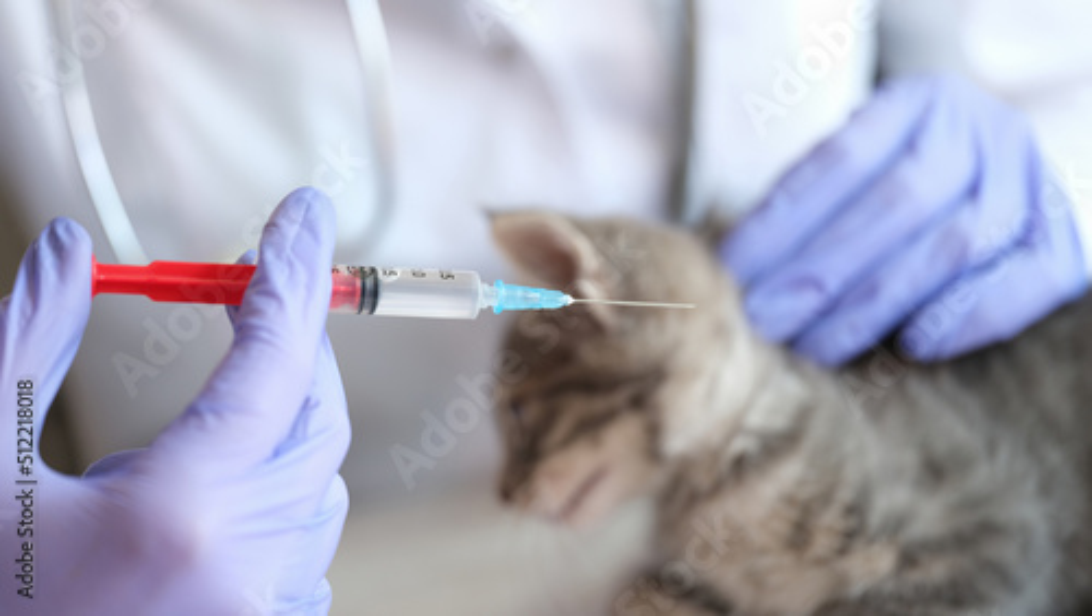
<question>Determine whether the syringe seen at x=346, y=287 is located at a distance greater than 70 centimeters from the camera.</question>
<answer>No</answer>
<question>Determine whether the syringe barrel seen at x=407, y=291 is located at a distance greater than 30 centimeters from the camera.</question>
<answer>Yes</answer>
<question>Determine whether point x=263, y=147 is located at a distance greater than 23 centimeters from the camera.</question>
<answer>Yes</answer>
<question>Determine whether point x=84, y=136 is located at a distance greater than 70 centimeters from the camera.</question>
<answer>No</answer>
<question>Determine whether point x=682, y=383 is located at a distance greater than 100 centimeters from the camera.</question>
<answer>No</answer>
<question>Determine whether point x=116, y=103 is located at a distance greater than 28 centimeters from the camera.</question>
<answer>Yes</answer>
